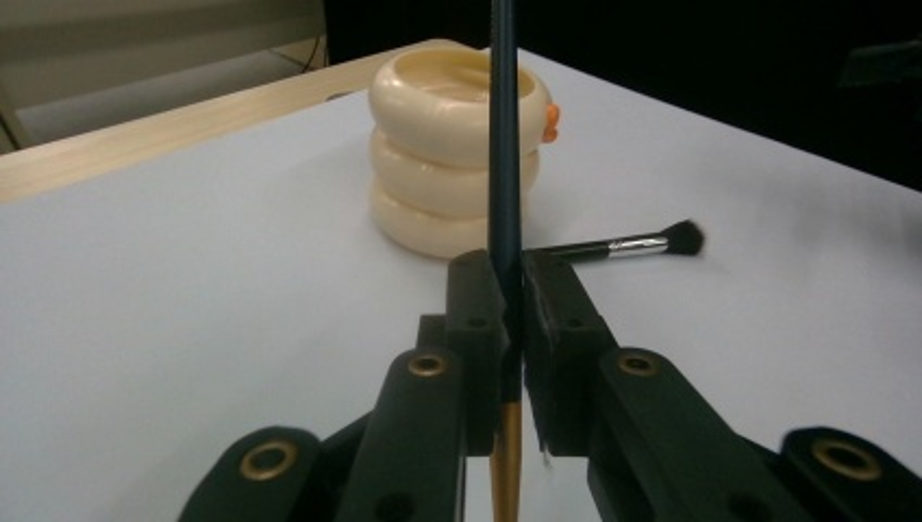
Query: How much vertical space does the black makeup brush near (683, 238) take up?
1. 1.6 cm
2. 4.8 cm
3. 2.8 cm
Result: 1
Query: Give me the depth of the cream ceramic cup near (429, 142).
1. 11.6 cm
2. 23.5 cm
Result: 2
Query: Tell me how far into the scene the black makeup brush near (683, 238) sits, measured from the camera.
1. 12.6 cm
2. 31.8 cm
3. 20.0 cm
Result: 2
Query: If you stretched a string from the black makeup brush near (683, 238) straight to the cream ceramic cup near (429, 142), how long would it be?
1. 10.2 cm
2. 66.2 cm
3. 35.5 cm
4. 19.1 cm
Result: 4
